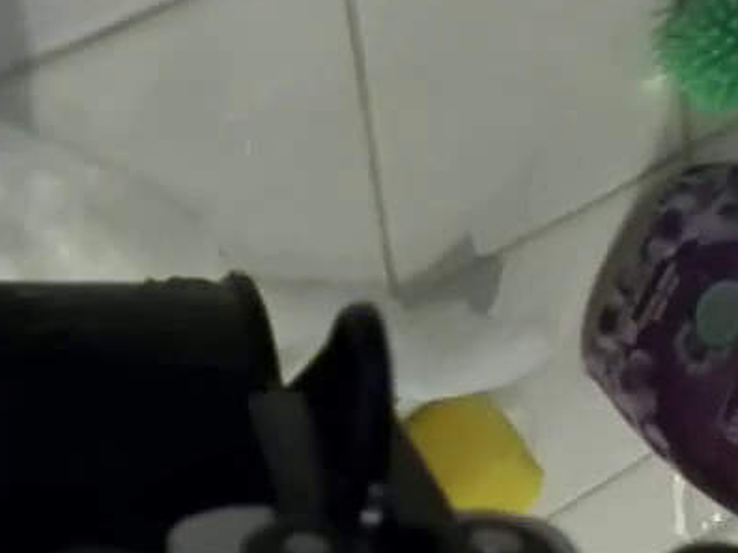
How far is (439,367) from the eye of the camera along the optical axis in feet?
1.27

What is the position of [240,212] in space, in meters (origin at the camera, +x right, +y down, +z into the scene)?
(-0.033, -0.016, 0.351)

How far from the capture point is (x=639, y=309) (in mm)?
428

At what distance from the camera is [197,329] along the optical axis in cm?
19.7

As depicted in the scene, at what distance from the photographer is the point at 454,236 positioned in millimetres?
402

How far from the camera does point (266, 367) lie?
195 millimetres

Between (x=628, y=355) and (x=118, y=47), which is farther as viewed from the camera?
(x=628, y=355)

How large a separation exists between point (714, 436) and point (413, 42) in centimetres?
14.1

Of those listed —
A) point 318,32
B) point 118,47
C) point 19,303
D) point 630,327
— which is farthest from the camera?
point 630,327

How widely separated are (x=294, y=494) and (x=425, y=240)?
25.7 cm

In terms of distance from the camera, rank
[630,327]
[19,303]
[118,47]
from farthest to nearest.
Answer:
[630,327], [118,47], [19,303]

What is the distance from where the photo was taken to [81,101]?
0.31 metres

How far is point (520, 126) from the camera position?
40.1 centimetres

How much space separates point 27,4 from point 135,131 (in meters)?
0.04

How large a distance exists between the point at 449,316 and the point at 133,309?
0.20 m

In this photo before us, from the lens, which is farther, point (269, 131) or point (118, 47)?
point (269, 131)

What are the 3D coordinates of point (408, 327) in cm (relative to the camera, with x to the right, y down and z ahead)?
(1.0, 1.4, 38.7)

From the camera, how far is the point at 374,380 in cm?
16.7

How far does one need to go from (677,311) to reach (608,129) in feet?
0.18

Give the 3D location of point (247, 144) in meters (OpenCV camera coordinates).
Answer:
(-0.031, -0.033, 0.345)

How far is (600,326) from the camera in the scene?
439 millimetres

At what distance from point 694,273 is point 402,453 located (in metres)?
0.28
